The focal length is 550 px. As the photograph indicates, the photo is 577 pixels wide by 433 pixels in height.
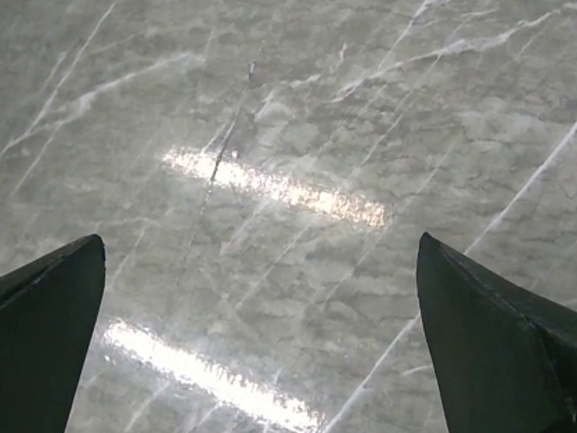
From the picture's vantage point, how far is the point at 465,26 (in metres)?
0.30

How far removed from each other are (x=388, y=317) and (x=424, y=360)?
0.03 m

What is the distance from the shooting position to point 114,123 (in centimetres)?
35.6

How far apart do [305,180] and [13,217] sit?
0.676 feet

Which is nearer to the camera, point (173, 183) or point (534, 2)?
point (534, 2)

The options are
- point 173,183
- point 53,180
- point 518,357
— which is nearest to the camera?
point 518,357

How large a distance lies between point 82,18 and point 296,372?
286 millimetres

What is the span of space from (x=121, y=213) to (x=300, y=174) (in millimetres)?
119

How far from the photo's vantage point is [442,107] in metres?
0.30

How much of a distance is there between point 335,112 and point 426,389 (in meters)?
0.16

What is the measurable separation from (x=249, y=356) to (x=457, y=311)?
0.671ft

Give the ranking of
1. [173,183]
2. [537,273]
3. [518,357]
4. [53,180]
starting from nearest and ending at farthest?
1. [518,357]
2. [537,273]
3. [173,183]
4. [53,180]

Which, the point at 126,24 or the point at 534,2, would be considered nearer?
the point at 534,2

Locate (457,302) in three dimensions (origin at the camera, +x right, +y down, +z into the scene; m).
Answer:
(0.035, 0.018, 0.116)

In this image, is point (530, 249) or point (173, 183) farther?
point (173, 183)

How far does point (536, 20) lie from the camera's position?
291 mm

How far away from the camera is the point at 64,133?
367 mm

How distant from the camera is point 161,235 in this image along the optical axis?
332 mm

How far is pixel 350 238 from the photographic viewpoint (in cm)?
29.9

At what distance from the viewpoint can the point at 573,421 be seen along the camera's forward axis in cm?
7.2

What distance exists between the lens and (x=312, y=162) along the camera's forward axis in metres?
0.31

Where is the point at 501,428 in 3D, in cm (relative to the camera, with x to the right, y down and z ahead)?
(3.6, 3.6, 9.5)

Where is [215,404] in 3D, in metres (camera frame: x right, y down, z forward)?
(-0.041, 0.104, 0.305)
